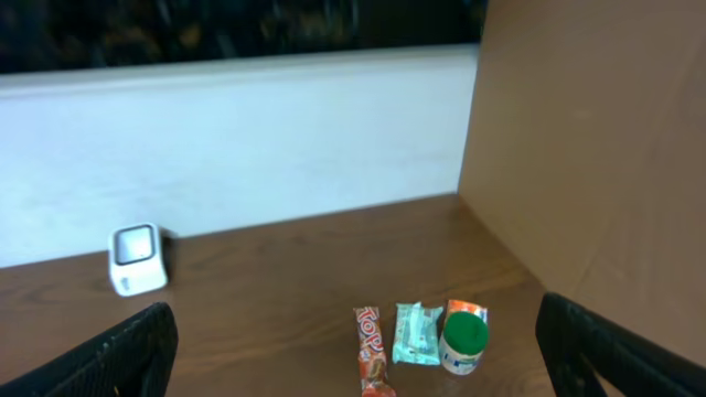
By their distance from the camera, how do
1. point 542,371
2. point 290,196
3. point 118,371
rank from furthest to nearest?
point 290,196
point 542,371
point 118,371

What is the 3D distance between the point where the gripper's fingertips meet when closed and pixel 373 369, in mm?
488

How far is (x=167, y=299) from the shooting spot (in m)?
0.700

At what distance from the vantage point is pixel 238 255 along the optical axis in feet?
2.635

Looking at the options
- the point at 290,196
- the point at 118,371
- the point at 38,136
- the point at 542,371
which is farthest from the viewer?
the point at 290,196

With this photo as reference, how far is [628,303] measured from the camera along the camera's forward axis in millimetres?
546

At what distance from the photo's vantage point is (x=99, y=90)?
0.631m

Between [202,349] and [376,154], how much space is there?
0.546m

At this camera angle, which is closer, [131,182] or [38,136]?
[38,136]

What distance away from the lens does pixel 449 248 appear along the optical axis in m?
0.825

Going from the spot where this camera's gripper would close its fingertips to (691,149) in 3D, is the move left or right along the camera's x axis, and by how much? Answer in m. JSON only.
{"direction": "right", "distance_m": 0.409}

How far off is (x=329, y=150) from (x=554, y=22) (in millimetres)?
488

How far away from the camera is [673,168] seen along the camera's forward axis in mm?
448

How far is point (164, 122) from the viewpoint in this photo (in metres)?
0.691

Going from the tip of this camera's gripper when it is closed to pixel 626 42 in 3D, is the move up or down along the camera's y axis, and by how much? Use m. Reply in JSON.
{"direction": "up", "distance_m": 0.244}

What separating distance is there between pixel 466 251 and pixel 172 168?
0.665 m

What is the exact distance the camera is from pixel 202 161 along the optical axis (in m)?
0.755

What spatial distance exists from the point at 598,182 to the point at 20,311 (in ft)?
3.445

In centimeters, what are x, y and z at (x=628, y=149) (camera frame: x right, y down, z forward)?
(39.4, -6.7, 50.1)

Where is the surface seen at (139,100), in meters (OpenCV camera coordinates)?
(-0.390, -0.178, 0.659)

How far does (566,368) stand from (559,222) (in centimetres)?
65.7

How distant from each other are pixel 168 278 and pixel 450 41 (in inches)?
31.37

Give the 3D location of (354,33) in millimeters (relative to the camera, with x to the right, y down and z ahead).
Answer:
(10, -333, 727)

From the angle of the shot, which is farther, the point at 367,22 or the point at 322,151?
the point at 322,151

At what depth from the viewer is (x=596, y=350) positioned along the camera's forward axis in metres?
0.072

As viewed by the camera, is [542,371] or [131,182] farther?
[131,182]

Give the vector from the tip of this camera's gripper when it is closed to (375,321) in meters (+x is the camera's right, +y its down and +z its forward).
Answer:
(0.044, 0.175, 0.506)
